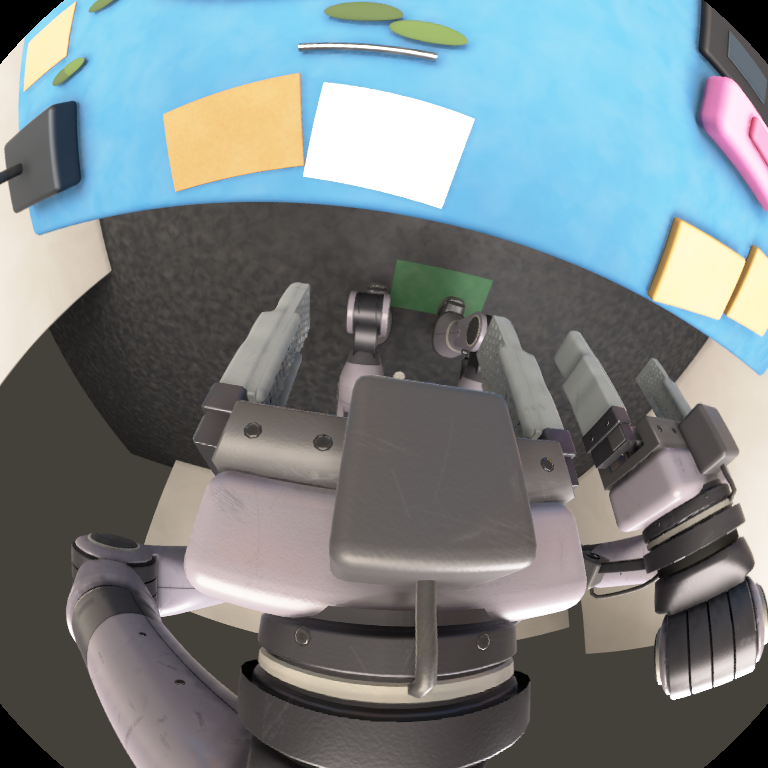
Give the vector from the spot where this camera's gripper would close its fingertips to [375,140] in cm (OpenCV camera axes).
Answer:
(-1.6, -18.8, 5.7)

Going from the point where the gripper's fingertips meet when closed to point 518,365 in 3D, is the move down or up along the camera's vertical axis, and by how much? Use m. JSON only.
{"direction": "down", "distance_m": 0.026}

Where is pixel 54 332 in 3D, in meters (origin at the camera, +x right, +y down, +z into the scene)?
(-2.489, -0.389, 1.261)

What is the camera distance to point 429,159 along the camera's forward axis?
22.2 centimetres

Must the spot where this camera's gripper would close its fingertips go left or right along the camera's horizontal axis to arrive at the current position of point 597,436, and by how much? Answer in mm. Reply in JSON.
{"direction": "right", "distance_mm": 111}

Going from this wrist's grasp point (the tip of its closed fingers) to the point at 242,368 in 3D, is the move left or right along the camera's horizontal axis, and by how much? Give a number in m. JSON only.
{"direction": "left", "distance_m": 0.056}

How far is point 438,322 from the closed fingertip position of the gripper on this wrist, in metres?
0.962

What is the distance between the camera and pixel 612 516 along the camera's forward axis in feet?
5.409

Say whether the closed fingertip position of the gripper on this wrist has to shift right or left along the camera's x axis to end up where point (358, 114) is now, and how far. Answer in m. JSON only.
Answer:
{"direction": "left", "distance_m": 0.031}

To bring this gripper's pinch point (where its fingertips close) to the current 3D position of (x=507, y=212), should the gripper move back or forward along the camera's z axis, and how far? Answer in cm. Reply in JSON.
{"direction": "forward", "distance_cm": 9.9}

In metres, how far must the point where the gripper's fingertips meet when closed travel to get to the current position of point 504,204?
0.206

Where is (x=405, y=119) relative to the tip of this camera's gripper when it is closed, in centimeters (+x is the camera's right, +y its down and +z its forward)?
(1.1, -20.2, 4.1)

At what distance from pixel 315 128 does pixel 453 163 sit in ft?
0.435

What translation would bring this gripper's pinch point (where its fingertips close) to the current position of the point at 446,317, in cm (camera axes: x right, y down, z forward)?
(21.6, -20.5, 89.4)

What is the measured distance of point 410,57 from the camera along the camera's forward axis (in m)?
0.147

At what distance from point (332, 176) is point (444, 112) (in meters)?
0.123

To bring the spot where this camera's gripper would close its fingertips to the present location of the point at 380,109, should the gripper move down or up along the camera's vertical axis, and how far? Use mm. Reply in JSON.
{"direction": "up", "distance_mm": 210}

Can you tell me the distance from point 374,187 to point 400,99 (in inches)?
3.66

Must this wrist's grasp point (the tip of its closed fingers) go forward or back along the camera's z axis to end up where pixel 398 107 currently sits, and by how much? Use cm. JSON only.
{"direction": "forward", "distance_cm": 3.2}

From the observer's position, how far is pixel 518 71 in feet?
0.474
